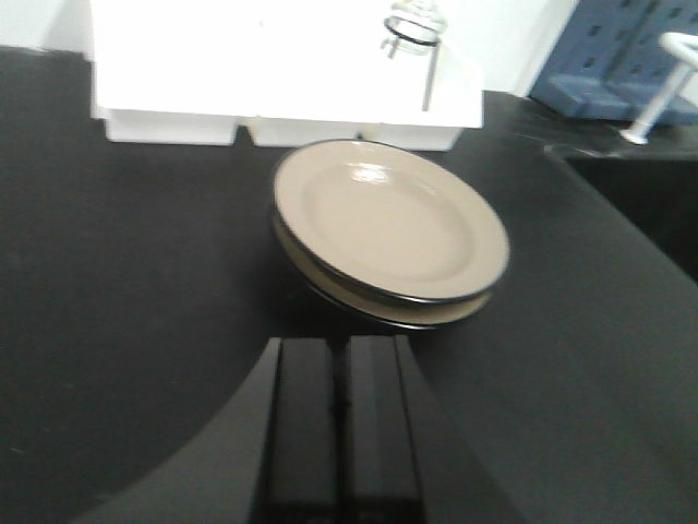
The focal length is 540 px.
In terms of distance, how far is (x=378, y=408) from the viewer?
9.7 centimetres

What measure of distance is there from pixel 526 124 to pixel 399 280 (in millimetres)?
603

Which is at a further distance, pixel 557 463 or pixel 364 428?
pixel 557 463

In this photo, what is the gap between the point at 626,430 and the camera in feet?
1.535

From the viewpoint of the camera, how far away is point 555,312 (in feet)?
1.843

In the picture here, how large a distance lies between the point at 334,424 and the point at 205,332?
1.136 feet

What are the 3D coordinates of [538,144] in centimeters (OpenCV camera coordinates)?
(32.3, -15.5, 87.4)

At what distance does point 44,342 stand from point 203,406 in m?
0.120

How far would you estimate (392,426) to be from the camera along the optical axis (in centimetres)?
9.3

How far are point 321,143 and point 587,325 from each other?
331mm

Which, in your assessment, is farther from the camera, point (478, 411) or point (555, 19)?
point (555, 19)

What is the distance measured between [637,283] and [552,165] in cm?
25.1

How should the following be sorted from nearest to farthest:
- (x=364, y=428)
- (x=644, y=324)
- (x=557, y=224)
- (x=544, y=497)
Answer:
(x=364, y=428), (x=544, y=497), (x=644, y=324), (x=557, y=224)

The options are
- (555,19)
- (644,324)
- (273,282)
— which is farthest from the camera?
(555,19)

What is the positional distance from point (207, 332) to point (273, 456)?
0.351m

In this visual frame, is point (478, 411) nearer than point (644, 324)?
Yes

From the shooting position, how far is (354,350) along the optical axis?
113mm

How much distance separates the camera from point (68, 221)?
47.5 centimetres

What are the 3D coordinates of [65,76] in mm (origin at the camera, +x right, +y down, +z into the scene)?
(-328, -198, 653)

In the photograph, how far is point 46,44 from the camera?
0.672m

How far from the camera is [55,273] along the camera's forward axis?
0.427 metres

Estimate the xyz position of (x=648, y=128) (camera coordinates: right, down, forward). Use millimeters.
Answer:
(559, -203, 980)

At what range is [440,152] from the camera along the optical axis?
2.519 ft
